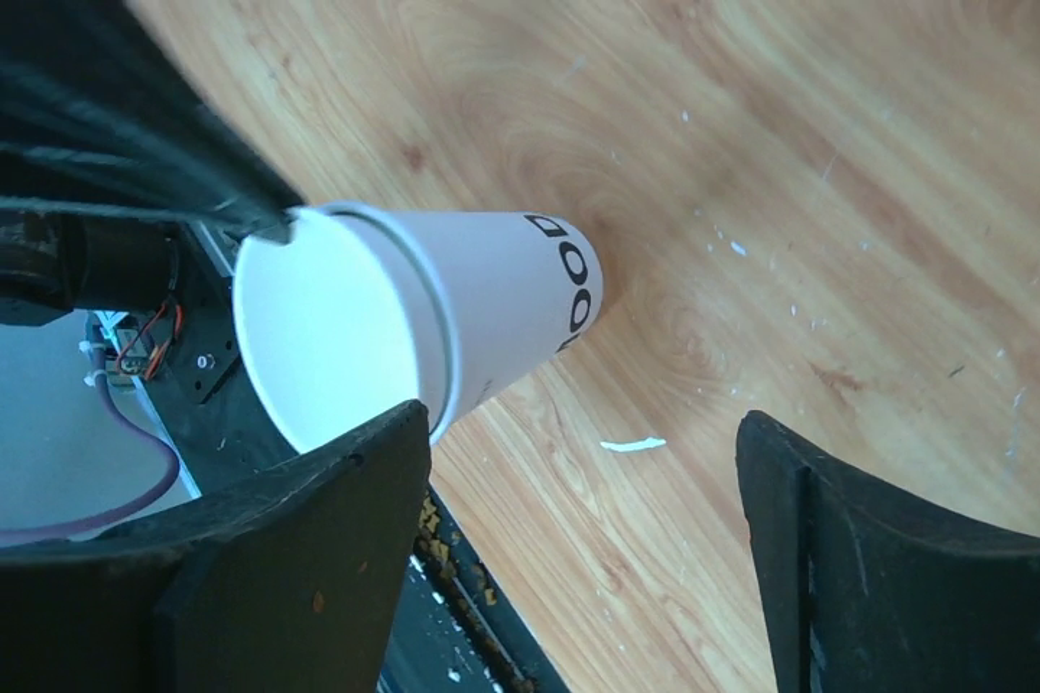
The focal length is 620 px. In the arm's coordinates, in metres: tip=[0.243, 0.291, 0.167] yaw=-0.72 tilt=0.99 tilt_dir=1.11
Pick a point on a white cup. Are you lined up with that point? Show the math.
White cup: pixel (406, 306)
Spot straight below the gripper: (715, 399)
Error right in the picture ≈ -0.055 m
Error up in the picture ≈ 0.031 m
Picture right, in the arm's axes = (cos(yaw), sin(yaw)) = (cos(-0.72), sin(-0.72)) = (0.752, -0.659)
Picture up, in the arm's axes = (-sin(yaw), cos(yaw)) = (0.659, 0.752)
Move = error right * picture right + error up * picture up = -0.055 * (0.752, -0.659) + 0.031 * (0.659, 0.752) = (-0.021, 0.060) m
Goal = tip + move = (0.243, 0.291) + (-0.021, 0.060) = (0.222, 0.351) m
Distance to move = sqrt((-0.021)^2 + 0.060^2) = 0.064 m
Lined up (within 0.02 m)? 0.064 >= 0.02, so no
